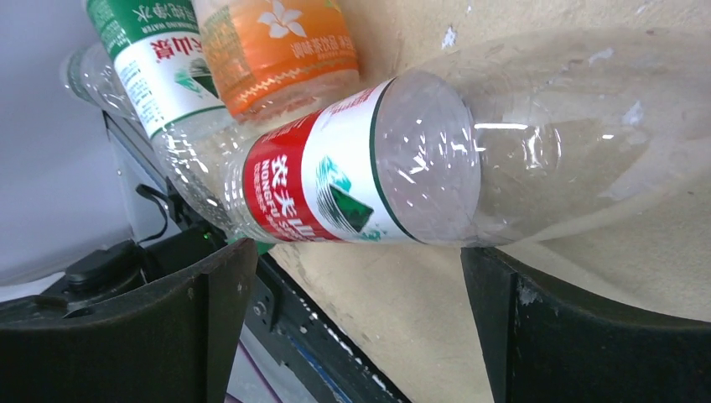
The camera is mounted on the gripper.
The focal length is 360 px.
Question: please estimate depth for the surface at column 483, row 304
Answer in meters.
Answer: Close to 0.125 meters.

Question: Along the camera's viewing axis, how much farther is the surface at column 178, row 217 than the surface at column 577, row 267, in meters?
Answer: The surface at column 178, row 217 is 0.268 meters farther back.

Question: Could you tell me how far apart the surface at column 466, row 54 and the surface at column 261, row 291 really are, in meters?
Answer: About 0.279 meters, straight-line.

